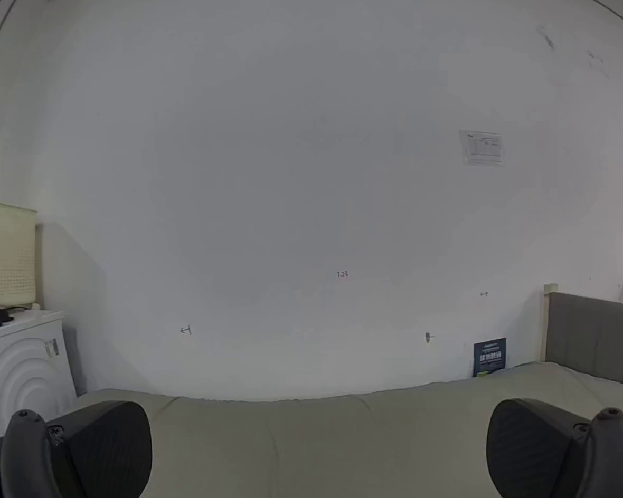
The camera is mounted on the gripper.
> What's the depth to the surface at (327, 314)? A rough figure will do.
44 inches
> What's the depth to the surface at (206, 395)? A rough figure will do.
44 inches
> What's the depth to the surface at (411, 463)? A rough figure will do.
23 inches
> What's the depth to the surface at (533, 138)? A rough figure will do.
45 inches
